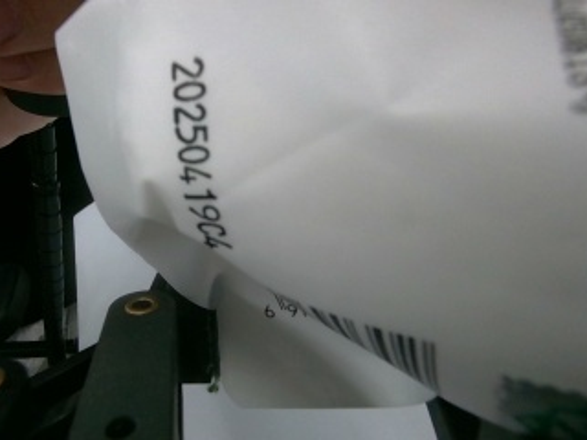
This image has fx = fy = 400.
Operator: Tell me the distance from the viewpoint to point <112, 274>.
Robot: about 29.6 cm
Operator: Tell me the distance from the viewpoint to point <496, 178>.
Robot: about 4.6 cm
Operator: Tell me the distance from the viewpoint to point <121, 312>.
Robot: about 7.8 cm
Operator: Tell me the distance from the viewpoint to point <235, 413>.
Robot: about 18.1 cm
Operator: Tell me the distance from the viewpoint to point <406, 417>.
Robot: about 15.0 cm
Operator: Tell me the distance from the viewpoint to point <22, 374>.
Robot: about 6.1 cm
